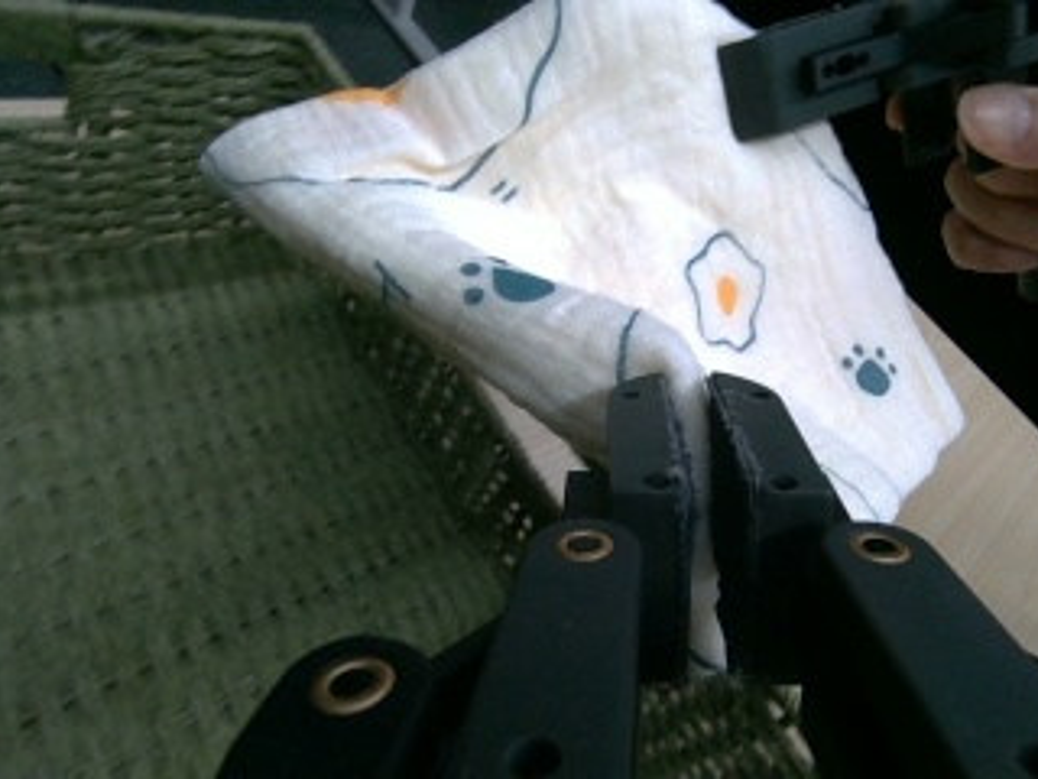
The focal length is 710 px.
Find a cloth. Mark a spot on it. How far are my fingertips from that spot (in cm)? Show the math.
Where the fingertips would meet: at (686, 436), depth ~ 11.4 cm
Cloth: at (533, 193), depth ~ 15.8 cm
Ahead = object depth - fingertip depth = 15.8 - 11.4 = 4.4 cm
Right of the fingertips ~ -3.0 cm
Down from the fingertips ~ -5.2 cm
Total distance = sqrt(ahead**2 + right**2 + down**2) = sqrt(4.4**2 + (-3.0)**2 + (-5.2)**2) = 7.4 cm
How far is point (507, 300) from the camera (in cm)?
11.5
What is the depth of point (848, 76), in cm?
17.5
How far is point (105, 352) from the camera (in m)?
0.292
